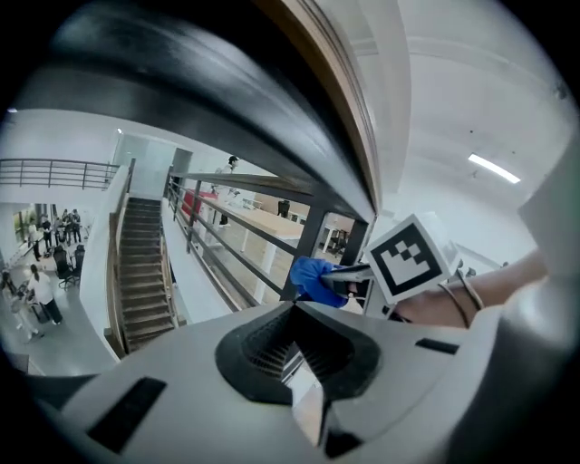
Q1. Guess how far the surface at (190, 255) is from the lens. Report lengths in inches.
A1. It's roughly 53.7 in from the lens.

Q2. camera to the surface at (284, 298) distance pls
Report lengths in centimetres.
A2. The camera is 51.3 cm from the surface at (284, 298).

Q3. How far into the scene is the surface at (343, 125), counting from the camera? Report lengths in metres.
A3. I'd estimate 0.145 m.

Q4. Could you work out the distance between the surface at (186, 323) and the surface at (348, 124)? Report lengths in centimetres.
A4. Roughly 322.4 cm.

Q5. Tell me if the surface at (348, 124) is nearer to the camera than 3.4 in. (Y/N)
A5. N

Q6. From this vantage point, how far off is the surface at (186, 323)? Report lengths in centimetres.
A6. The surface at (186, 323) sits about 186.5 cm away.

